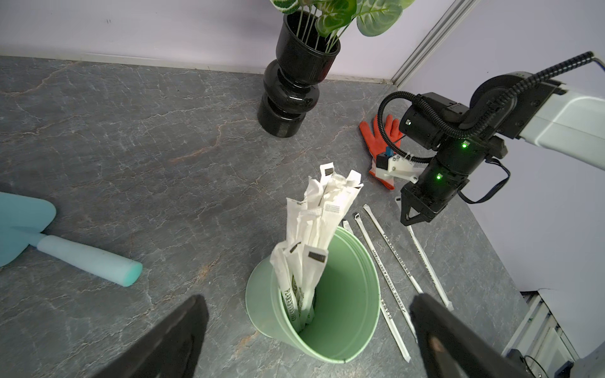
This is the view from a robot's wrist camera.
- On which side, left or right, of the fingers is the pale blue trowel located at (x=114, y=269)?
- Going by the photo, left.
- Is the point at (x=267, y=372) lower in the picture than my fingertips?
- Yes.
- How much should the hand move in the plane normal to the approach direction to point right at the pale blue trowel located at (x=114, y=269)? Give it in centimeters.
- You'd move 21 centimeters left and 9 centimeters down.
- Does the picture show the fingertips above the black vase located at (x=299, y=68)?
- No.
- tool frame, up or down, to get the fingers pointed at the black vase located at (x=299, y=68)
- It's up in the gripper's frame.
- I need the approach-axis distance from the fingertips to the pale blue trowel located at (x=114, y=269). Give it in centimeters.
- About 11 centimeters, forward only.
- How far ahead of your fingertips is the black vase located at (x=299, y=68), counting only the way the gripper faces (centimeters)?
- 28 centimeters.
